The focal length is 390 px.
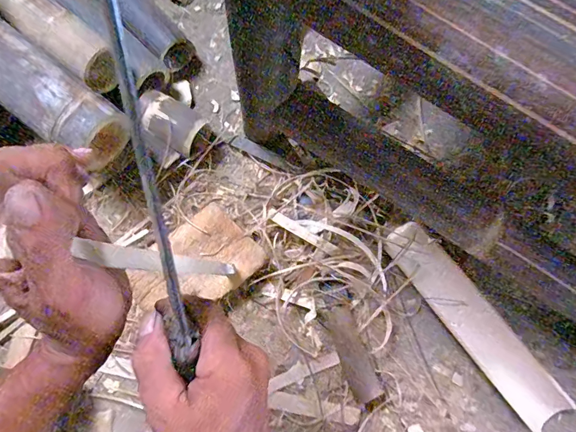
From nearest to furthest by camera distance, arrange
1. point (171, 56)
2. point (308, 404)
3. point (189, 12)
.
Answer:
point (308, 404) < point (171, 56) < point (189, 12)

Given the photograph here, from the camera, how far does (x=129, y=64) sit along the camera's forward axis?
523 mm

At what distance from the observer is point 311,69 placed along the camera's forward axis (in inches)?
24.85

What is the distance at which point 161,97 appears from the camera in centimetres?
55.0

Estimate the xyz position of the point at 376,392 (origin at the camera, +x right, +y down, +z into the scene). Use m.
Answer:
(0.119, 0.236, 0.524)

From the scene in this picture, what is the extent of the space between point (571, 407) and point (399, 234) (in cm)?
30.8

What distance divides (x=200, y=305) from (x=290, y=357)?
306 millimetres

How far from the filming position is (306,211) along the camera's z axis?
56.9cm

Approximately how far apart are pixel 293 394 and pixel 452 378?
21.6 centimetres

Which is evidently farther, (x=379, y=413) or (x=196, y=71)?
(x=196, y=71)

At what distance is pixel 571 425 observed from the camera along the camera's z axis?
52.5 centimetres

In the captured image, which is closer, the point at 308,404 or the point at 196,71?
the point at 308,404

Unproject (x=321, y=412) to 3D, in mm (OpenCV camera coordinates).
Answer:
(44, 257, 513)

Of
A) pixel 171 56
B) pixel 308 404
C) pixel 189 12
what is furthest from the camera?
pixel 189 12

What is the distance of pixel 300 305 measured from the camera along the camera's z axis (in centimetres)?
54.0

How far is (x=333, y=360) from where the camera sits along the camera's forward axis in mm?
530

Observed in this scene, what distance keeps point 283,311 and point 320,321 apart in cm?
5.4

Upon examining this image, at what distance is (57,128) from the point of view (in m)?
0.444

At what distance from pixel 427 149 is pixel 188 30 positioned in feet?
1.404

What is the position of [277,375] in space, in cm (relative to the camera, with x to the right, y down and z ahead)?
(-1.4, 21.0, 51.8)

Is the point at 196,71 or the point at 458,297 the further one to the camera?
the point at 196,71

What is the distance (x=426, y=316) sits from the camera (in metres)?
0.539

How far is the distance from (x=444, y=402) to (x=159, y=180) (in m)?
0.487
